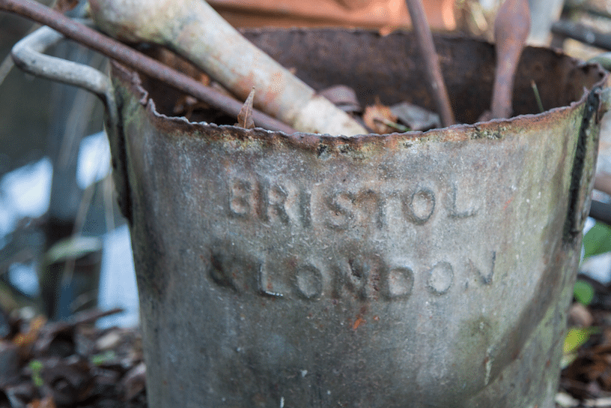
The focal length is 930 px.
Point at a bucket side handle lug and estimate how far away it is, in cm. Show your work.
Location: (78, 78)
Edge pixels: (33, 31), (128, 214)
Size in pixels = √((128 - 33)² + (214 - 31)²) = 206 px
True size ≈ 15.6 cm
Depth = focal length × true size / size in pixels = 930 × 15.6 / 206 = 70.4 cm
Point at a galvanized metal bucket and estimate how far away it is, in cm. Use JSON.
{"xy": [366, 241], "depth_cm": 60.8}
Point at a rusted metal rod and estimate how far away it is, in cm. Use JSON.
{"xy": [78, 36], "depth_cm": 67.1}
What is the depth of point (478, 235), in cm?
63.1
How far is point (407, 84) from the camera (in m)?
0.928
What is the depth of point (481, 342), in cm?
66.3
